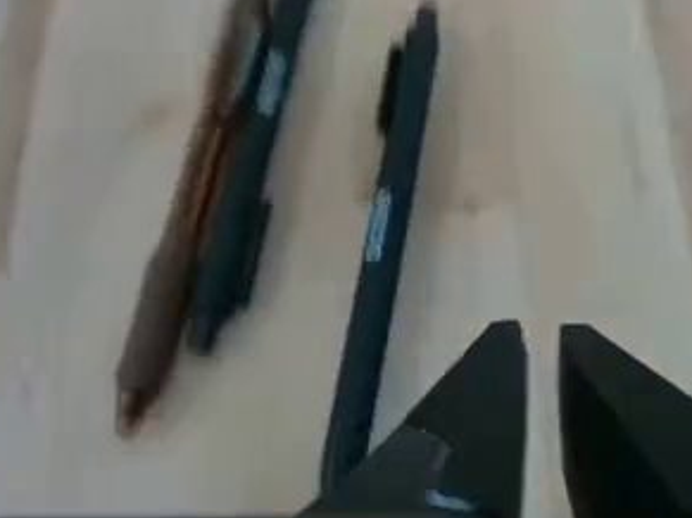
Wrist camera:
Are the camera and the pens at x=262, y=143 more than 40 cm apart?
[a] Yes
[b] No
[b] No
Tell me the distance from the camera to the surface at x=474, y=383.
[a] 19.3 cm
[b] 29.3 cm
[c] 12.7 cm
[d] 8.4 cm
[d] 8.4 cm
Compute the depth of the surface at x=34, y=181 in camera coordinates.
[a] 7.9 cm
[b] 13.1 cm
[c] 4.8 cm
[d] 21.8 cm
[d] 21.8 cm
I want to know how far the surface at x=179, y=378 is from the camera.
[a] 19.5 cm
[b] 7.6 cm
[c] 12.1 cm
[a] 19.5 cm
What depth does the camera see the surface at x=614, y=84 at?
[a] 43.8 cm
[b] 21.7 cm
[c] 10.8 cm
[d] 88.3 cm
[b] 21.7 cm
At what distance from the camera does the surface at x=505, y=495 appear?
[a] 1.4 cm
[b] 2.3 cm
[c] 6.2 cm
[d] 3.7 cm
[c] 6.2 cm
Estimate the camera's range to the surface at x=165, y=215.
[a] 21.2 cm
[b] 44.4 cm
[a] 21.2 cm
